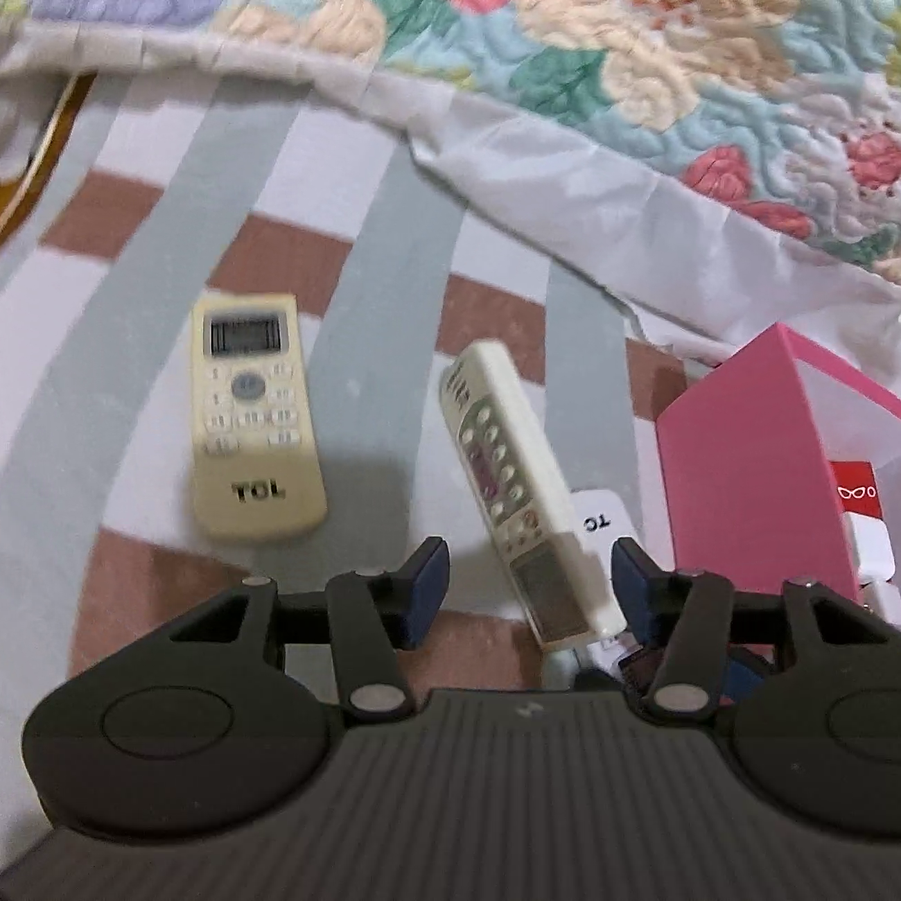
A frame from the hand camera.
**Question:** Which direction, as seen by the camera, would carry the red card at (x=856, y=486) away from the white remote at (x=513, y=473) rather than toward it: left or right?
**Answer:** Right

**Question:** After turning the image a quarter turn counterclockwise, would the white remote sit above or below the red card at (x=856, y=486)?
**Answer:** Below

